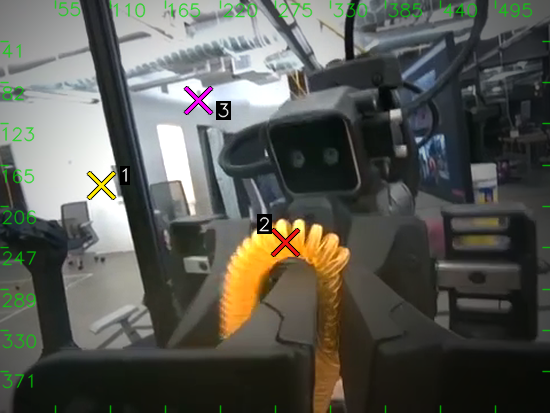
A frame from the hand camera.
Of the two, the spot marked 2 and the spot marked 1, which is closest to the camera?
the spot marked 2

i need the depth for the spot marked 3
about 5.34 metres

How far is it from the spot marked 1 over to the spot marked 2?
about 5.67 metres

